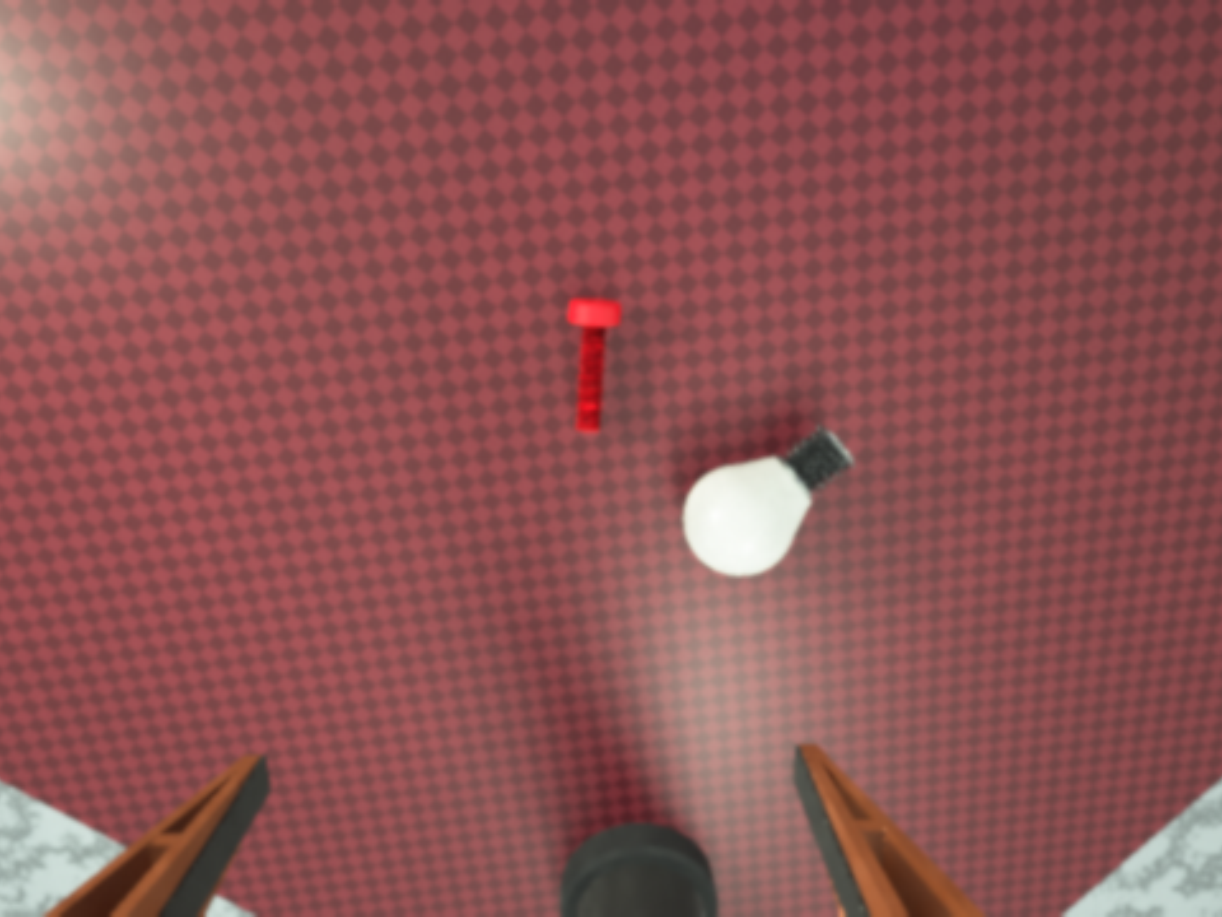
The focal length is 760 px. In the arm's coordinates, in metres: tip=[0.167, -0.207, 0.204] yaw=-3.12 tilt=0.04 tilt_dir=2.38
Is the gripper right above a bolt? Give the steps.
Bolt: pixel (591, 355)
Spot straight below the gripper: (558, 399)
Offset right in the picture: about 0.015 m
Offset up in the picture: about 0.023 m
Picture right, in the arm's axes = (cos(yaw), sin(yaw)) = (cos(-3.12), sin(-3.12)) = (-1.000, -0.022)
Picture up, in the arm's axes = (-sin(yaw), cos(yaw)) = (0.022, -1.000)
Move = offset right * picture right + offset up * picture up = 0.015 * (-1.000, -0.022) + 0.023 * (0.022, -1.000) = (-0.014, -0.023) m
New position = tip + move = (0.167, -0.207) + (-0.014, -0.023) = (0.153, -0.230) m
Length of the move = sqrt((-0.014)^2 + (-0.023)^2) = 0.027 m
Lined up (within 0.02 m)? 0.027 >= 0.02, so no
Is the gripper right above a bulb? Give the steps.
Bulb: pixel (759, 505)
Spot straight below the gripper: (558, 399)
Offset right in the picture: about 0.087 m
Offset up in the picture: about -0.040 m
Picture right, in the arm's axes = (cos(yaw), sin(yaw)) = (cos(-3.12), sin(-3.12)) = (-1.000, -0.022)
Picture up, in the arm's axes = (-sin(yaw), cos(yaw)) = (0.022, -1.000)
Move = offset right * picture right + offset up * picture up = 0.087 * (-1.000, -0.022) + (-0.040) * (0.022, -1.000) = (-0.088, 0.038) m
New position = tip + move = (0.167, -0.207) + (-0.088, 0.038) = (0.079, -0.169) m
Length of the move = sqrt((-0.088)^2 + 0.038^2) = 0.096 m
Lined up (within 0.02 m)? 0.096 >= 0.02, so no
